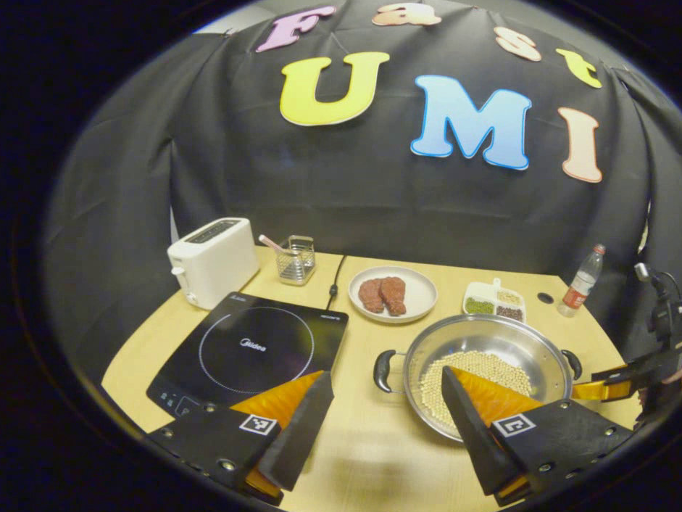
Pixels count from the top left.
Where along the depth axis is point (225, 275), counting from the camera, in centimeters?
Answer:
51.6
Where along the depth axis is point (578, 308), counting from the camera, in centimeters?
Answer:
35.4
Where along the depth axis is point (359, 265), counting from the camera, in centimeters?
Answer:
70.7
Where along the depth axis is point (353, 269), counting from the camera, in centimeters?
Answer:
68.2
Where along the depth axis is point (409, 103), counting from the camera, in centimeters?
Answer:
51.1
Where along the depth axis is point (238, 180), counting from the camera, in centimeters?
Answer:
73.8
Work out how far point (359, 200) is from the camera's viewpoint. Measure in centimeters.
Answer:
68.9
Quick check: how far is point (225, 275) from point (238, 180), in centimeters?
Answer:
42.6
